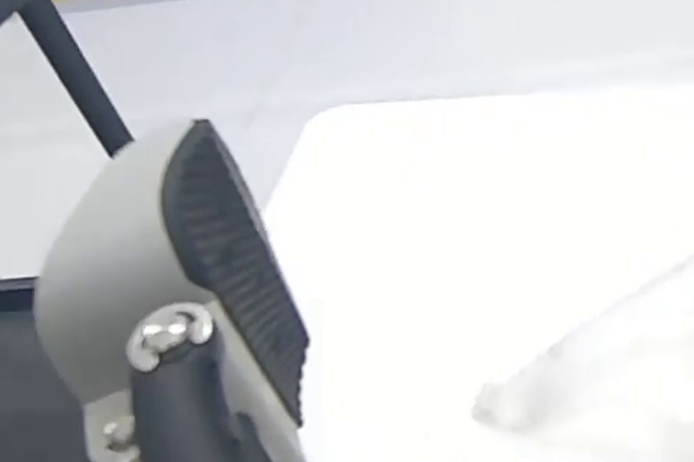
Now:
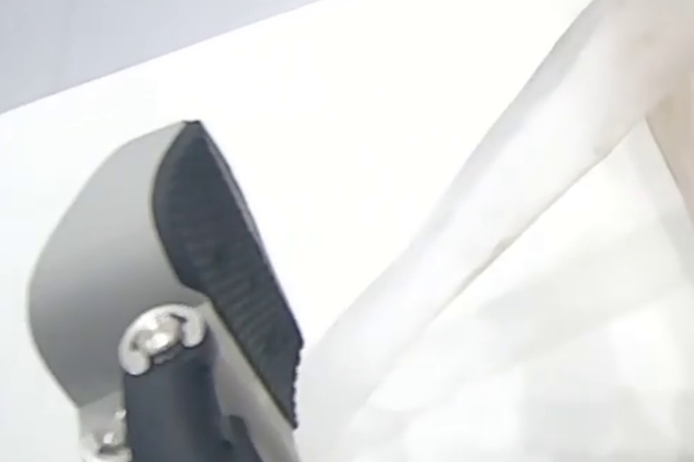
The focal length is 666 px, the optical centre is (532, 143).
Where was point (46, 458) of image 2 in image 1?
[367, 360]
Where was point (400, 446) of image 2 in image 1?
[646, 429]
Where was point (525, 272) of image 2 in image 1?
out of view
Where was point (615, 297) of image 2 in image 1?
out of view
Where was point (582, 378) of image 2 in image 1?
out of view
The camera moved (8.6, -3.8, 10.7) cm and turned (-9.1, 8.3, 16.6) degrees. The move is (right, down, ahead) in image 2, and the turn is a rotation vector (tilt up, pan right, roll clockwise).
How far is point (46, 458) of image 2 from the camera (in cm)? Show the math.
In image 1: (367, 360)
Lens distortion: too large to triangulate
Estimated depth ~ 26.3 cm
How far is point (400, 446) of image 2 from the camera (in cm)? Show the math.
In image 1: (646, 429)
Lens distortion: small
With the camera's turn undone = (646, 429) rotated by (9.1, -8.3, -16.6) degrees = (603, 280)
Shift in x = 603 - 400 = 203 px
Pixels from centre = 603 - 532 = 71 px
Depth = (focal length * move right - pixels from centre * move ahead) / shift = (666 * 8.6 - 71 * 10.7) / 203 = (5727.6 - 759.7) / 203 = 4967.9 / 203 = 24.5 cm
